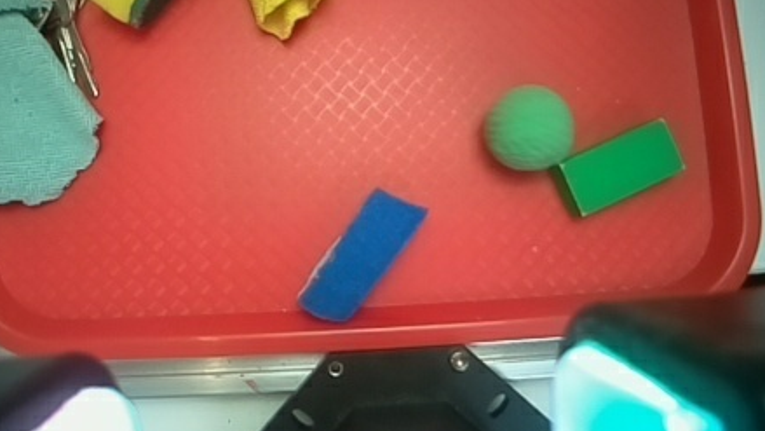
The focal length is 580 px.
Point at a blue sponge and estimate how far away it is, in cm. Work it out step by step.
Position in the image: (363, 255)
Edges: (318, 318), (403, 201)
Size in the image = sqrt((403 - 318)^2 + (318 - 201)^2) = 145 px
Real size ≈ 7.1 cm
Distance from the camera = focal length * real size / size in the image = 580 * 7.1 / 145 = 28.4 cm
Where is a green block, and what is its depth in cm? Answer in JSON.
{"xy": [617, 166], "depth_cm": 29.4}
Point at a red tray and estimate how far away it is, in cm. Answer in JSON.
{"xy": [260, 266], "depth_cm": 30.1}
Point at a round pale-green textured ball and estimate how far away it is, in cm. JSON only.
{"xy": [527, 128], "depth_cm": 28.4}
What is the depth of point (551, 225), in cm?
30.5
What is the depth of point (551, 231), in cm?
30.5
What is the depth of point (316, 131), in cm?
30.8
